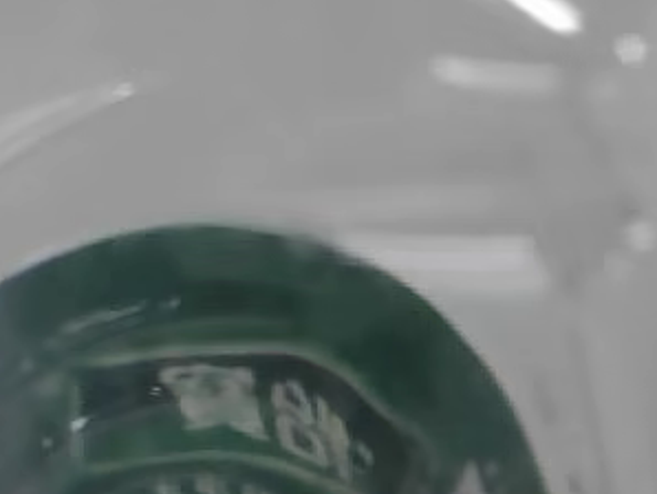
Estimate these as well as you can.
How far does the camera sit from the surface at (605, 14)?
roughly 0.373 metres
distance camera the surface at (472, 23)
roughly 0.372 metres
Say the depth of the surface at (602, 18).
roughly 0.373 metres
What's the distance from my viewpoint to the surface at (455, 62)?
roughly 0.371 metres
The surface at (391, 82) closer than 0.1 metres to the lens? Return a boolean.
false
Please verify whether the lens is less than 0.3 metres from the surface at (435, 179). Return a boolean.
false
The surface at (148, 38) — depth?
roughly 0.359 metres
